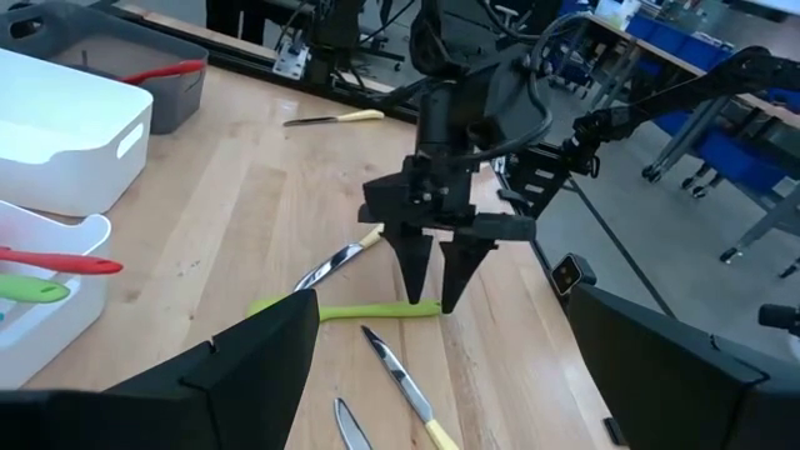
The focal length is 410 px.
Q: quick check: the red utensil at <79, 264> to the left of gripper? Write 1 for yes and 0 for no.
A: 1
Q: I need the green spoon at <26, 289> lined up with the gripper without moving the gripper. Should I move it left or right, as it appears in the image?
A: right
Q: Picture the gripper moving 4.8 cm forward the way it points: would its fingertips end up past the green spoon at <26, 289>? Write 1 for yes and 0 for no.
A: 0
